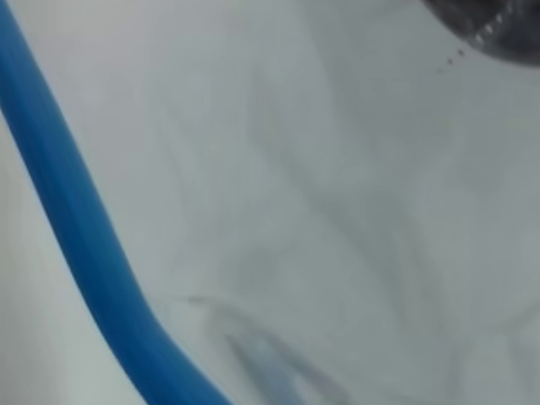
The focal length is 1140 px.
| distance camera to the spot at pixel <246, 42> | 42.3 cm |
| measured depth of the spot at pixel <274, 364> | 40.8 cm |
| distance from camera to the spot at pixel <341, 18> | 37.8 cm |
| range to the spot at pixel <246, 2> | 42.3 cm |
